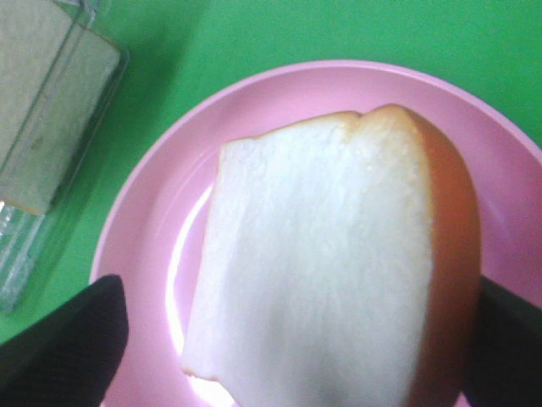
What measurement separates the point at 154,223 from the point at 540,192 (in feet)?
0.551

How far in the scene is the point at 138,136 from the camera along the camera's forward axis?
0.805 feet

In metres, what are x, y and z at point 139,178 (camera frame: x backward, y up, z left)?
(-0.203, 0.005, 0.063)

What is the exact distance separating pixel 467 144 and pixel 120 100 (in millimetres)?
191

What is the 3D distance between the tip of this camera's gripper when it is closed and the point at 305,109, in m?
0.107

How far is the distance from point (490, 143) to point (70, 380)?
15.9 centimetres

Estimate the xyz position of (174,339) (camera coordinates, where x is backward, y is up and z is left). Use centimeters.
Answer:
(-20.3, -7.2, 4.6)

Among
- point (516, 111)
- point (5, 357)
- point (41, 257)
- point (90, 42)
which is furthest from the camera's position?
point (41, 257)

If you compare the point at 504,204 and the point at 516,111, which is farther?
the point at 516,111

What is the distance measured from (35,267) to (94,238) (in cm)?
4.0

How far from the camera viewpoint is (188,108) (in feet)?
0.788

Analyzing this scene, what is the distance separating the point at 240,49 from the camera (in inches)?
9.35

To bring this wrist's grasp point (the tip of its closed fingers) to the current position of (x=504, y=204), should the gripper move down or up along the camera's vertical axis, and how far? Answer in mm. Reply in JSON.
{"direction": "up", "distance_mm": 25}

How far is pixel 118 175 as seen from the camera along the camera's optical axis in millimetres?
243

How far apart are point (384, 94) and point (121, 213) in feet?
0.433

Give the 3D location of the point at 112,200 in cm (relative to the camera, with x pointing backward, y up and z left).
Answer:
(-24.1, -0.7, 9.0)

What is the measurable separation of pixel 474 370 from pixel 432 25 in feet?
0.547

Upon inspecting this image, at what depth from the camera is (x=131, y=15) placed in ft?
0.865

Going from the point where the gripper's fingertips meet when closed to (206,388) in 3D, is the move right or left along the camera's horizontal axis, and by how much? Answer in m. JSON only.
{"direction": "left", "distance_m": 0.030}

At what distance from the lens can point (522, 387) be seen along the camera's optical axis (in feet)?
0.264

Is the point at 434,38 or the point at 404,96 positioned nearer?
the point at 404,96

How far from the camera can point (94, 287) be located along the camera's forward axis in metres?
0.107

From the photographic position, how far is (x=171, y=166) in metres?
0.211

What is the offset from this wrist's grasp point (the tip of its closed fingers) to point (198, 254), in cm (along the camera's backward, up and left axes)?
(-9.0, -0.2, 3.6)

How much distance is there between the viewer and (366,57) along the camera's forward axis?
0.707ft

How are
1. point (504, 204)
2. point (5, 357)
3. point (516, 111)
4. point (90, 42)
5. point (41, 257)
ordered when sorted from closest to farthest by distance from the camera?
point (5, 357) < point (504, 204) < point (516, 111) < point (90, 42) < point (41, 257)

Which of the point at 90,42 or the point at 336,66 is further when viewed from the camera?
the point at 90,42
